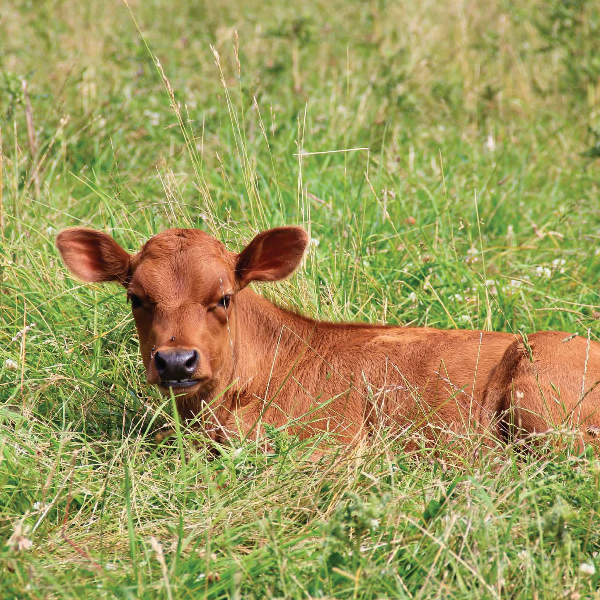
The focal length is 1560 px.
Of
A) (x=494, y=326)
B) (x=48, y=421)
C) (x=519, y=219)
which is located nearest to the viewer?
(x=48, y=421)

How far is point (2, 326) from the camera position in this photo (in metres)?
9.48

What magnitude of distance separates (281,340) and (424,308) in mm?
1747

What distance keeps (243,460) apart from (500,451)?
137 cm

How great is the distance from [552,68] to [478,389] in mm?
10349

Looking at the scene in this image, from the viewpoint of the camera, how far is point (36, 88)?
1498cm

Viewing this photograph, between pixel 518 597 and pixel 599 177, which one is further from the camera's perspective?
pixel 599 177

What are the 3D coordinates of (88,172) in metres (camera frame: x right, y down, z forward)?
(-1.79, -1.07, 13.19)

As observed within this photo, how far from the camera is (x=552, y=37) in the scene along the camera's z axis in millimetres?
17047

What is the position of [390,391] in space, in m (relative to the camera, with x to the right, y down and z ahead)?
(0.51, 0.51, 8.66)

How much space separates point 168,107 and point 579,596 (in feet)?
33.0

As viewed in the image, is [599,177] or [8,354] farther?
[599,177]

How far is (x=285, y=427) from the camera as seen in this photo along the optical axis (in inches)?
315

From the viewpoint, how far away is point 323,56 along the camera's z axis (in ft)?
61.7

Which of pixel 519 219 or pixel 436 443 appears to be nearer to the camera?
pixel 436 443

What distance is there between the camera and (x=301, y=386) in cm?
867

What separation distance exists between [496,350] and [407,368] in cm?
51

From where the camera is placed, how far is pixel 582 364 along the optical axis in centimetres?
830

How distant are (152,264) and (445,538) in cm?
286

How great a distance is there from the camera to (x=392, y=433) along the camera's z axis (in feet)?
25.7

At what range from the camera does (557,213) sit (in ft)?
40.2

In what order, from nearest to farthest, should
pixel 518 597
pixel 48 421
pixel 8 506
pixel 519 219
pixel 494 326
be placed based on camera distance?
pixel 518 597, pixel 8 506, pixel 48 421, pixel 494 326, pixel 519 219

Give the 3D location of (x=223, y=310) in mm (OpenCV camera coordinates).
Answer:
(-400, 54, 8109)
